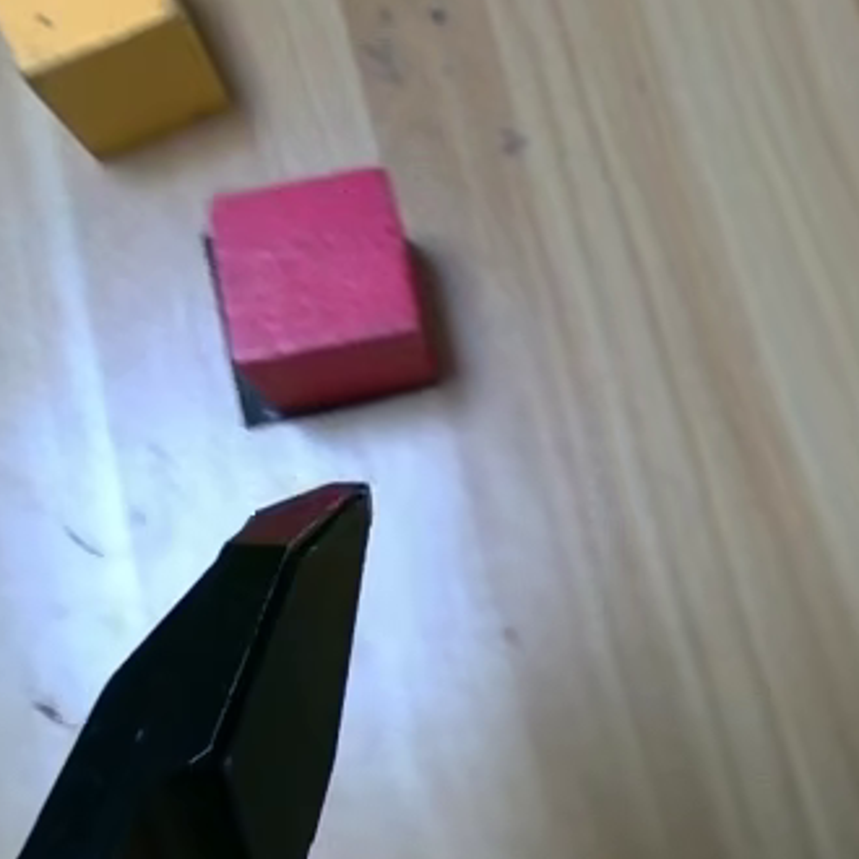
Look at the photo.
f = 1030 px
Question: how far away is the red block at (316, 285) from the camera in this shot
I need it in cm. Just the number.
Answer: 21.9

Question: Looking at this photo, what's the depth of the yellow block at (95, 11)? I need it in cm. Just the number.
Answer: 23.2

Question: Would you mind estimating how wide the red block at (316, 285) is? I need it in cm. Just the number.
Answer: 4.3

